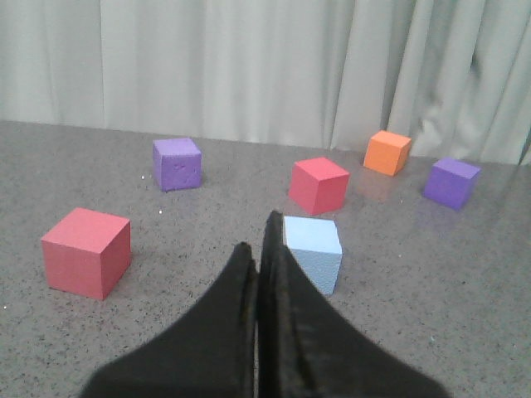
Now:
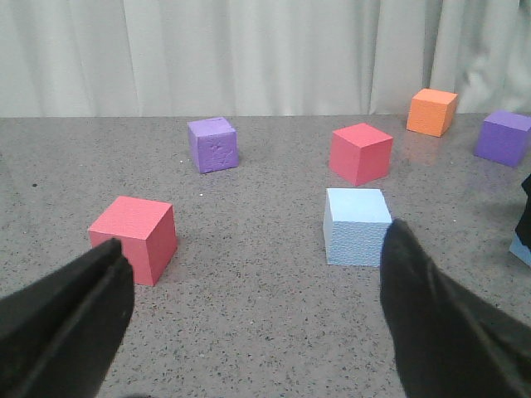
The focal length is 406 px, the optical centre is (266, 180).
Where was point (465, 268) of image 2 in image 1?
[405, 301]
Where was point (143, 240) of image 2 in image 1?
[98, 254]
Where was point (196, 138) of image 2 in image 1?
[160, 156]
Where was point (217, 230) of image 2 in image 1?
[173, 248]
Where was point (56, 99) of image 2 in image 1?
[19, 103]
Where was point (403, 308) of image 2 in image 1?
on the gripper
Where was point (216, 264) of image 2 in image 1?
[169, 283]
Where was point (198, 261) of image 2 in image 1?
[151, 278]
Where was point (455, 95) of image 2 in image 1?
[409, 140]
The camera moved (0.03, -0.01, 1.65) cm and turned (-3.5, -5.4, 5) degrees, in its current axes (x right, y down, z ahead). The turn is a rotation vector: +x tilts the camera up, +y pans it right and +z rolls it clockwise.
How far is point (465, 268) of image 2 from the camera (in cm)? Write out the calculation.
In image 1: (405, 301)
Lens distortion: small
Corrected for the turn = (405, 301) rotated by (3.5, 5.4, -5) degrees = (456, 264)
Disparity in x = 456 − 465 = -9 px, too small to triangulate
Estimated depth ≈ 43.0 cm
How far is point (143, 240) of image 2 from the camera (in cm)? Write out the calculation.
In image 1: (98, 254)
Lens distortion: small
Corrected for the turn = (98, 254) rotated by (3.5, 5.4, -5) degrees = (148, 239)
Disparity in x = 148 − 143 = 5 px, too small to triangulate
Estimated depth ≈ 37.6 cm
